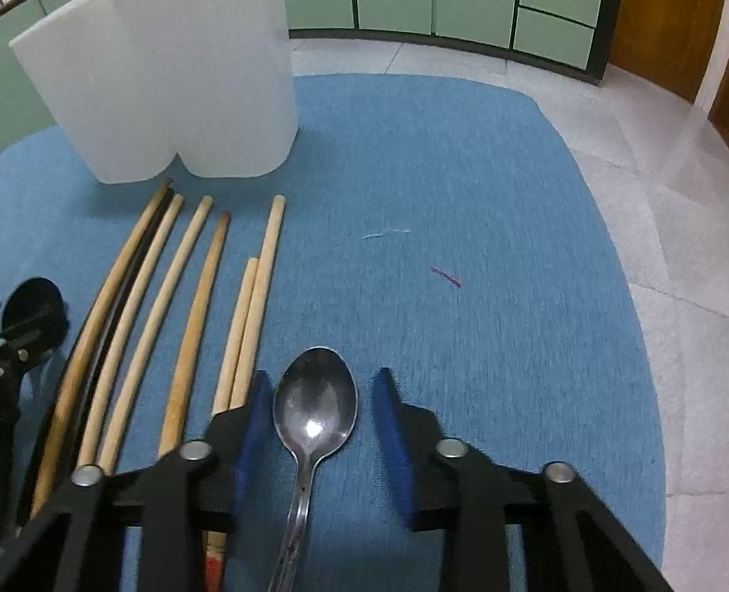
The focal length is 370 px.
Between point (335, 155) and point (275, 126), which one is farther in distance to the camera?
point (335, 155)

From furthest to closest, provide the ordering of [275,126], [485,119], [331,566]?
[485,119] → [275,126] → [331,566]

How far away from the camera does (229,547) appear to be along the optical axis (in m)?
0.10

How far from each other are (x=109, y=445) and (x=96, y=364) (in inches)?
1.56

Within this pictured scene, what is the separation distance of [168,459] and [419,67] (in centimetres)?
156.3

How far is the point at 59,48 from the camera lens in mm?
98

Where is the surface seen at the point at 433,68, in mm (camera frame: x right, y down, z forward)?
(303, -907, 1276)

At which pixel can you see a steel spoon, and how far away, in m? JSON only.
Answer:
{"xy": [316, 417], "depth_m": 0.116}

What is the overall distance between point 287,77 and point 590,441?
8.29 inches

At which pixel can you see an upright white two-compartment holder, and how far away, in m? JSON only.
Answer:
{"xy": [178, 74], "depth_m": 0.125}

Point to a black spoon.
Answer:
(33, 312)

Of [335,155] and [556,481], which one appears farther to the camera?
[335,155]

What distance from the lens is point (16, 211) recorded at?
0.19 metres

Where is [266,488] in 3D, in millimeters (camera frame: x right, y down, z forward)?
(-31, 65, 109)

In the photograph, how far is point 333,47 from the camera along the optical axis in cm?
142.2

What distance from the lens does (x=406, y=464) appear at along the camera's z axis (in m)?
0.08

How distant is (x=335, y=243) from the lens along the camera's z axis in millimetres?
161

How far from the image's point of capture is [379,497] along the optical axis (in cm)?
10.7

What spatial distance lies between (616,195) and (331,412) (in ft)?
3.78

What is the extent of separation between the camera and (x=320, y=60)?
4.398 feet
